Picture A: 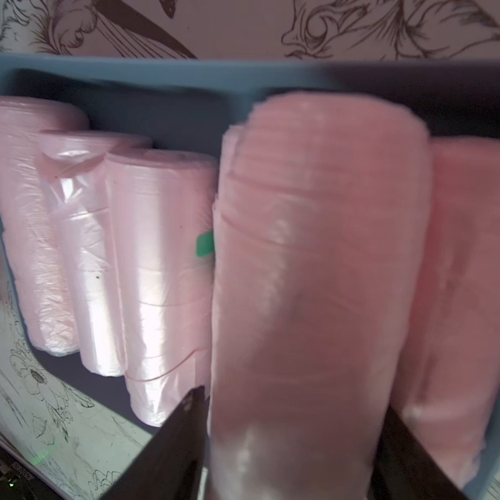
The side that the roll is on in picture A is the left.
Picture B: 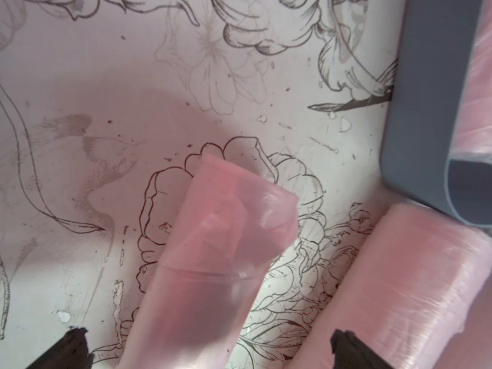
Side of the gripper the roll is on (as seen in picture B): right
